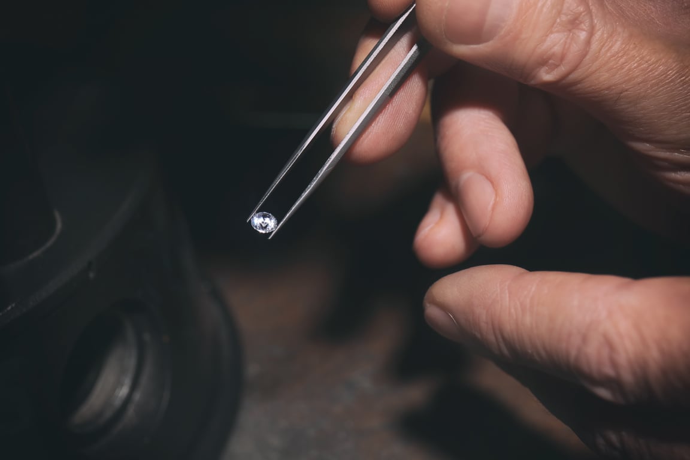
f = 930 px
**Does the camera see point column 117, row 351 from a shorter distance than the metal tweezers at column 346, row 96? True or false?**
false

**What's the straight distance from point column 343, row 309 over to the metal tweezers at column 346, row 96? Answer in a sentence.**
Point column 343, row 309 and the metal tweezers at column 346, row 96 sit about 9.5 centimetres from each other.

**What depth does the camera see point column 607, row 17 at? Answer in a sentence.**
The camera sees point column 607, row 17 at a depth of 16.4 centimetres.

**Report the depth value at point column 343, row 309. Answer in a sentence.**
Point column 343, row 309 has a depth from the camera of 26.1 centimetres.

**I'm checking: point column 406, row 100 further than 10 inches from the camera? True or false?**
false

